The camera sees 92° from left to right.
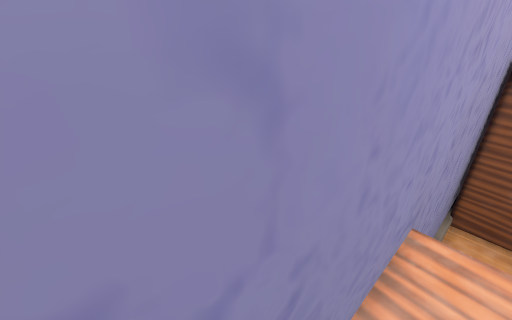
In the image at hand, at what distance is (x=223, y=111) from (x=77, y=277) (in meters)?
0.07

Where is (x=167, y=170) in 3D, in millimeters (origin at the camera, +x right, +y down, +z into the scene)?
(-29, 3, 82)

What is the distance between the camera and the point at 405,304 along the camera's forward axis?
40.0 cm

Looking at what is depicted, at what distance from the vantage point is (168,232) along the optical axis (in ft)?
0.30

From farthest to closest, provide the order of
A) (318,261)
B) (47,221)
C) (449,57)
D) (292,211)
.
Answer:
(449,57), (318,261), (292,211), (47,221)

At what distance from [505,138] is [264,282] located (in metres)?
1.14

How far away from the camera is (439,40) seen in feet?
0.76

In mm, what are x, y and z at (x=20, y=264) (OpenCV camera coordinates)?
(-59, 26, 62)

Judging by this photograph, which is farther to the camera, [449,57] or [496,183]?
[496,183]

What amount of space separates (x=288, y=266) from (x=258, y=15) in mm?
149

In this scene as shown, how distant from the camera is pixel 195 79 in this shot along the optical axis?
0.256ft

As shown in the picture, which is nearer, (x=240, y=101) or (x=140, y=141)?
(x=140, y=141)

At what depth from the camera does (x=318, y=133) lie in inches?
5.47

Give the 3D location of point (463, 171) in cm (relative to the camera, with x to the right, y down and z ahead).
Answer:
(81.0, 4.5, 97.6)

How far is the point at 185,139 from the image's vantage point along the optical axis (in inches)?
3.25

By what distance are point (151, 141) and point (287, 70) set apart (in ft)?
0.20

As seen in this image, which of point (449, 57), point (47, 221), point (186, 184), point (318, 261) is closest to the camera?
point (47, 221)

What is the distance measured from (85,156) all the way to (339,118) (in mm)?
129

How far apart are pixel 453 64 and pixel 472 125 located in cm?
48.8

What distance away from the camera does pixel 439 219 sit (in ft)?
3.12

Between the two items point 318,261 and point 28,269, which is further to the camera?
point 318,261

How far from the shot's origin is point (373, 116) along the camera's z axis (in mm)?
184

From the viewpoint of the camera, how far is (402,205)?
37.0 centimetres
